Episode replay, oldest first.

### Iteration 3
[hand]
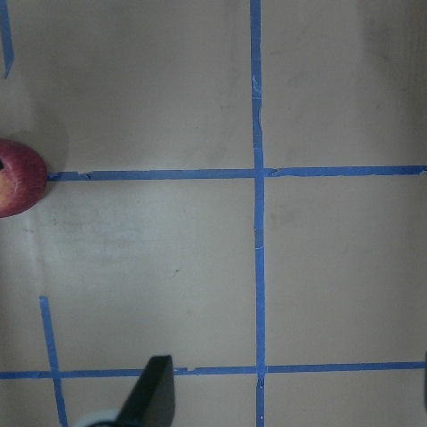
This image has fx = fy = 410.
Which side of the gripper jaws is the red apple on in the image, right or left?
left

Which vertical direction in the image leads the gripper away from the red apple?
down


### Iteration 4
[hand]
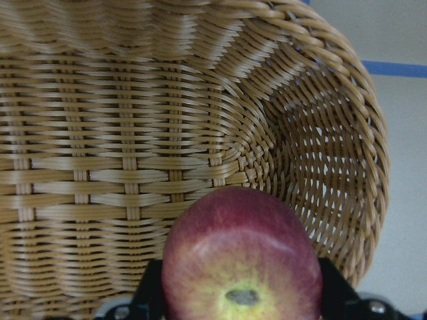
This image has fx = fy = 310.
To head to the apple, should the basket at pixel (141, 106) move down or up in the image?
down

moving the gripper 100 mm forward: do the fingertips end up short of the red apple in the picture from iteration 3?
Yes


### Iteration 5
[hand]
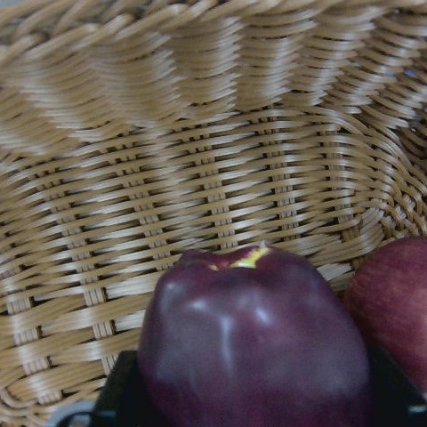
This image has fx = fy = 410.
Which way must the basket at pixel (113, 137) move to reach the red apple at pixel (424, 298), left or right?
right

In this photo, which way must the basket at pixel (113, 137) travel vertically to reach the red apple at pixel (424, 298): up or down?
down

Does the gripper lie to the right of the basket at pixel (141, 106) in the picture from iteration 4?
Yes

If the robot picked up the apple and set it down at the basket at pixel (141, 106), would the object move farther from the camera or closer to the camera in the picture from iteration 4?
farther

